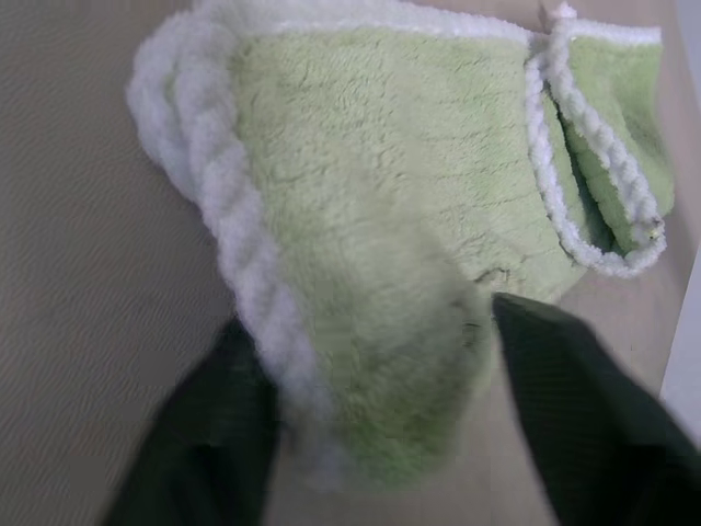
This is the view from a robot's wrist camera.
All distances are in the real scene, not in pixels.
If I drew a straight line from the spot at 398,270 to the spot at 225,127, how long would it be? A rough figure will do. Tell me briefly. Somewhere around 4 cm.
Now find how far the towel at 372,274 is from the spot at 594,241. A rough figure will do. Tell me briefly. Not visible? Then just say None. Estimated: 12 cm.
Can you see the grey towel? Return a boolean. False
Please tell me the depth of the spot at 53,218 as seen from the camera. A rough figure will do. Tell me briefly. 8 cm from the camera.
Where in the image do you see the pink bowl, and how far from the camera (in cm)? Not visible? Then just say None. None
